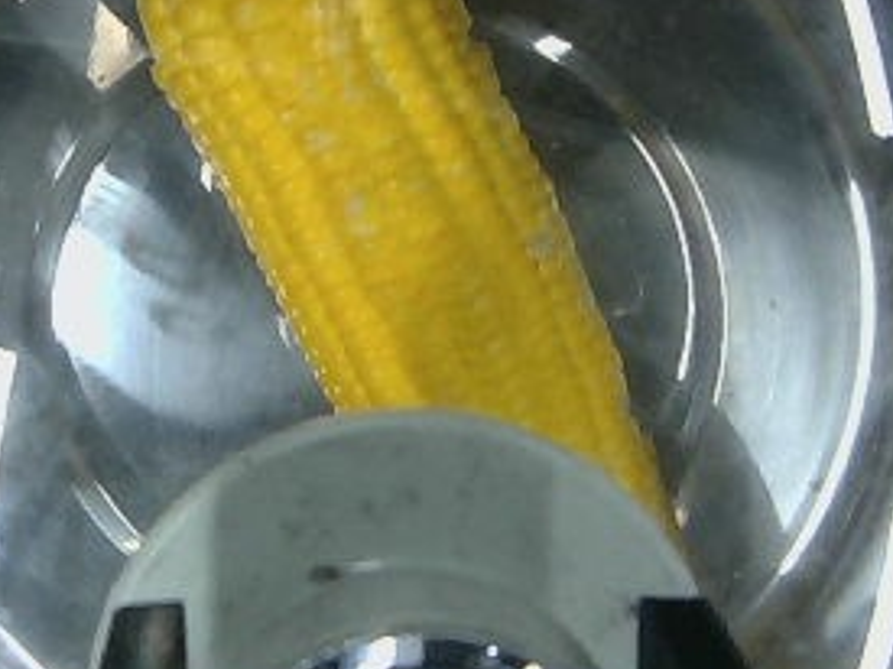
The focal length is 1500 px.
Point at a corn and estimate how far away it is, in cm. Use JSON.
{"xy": [326, 73], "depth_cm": 23.1}
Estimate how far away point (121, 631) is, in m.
0.148
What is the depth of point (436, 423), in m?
0.164
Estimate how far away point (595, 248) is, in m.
0.293
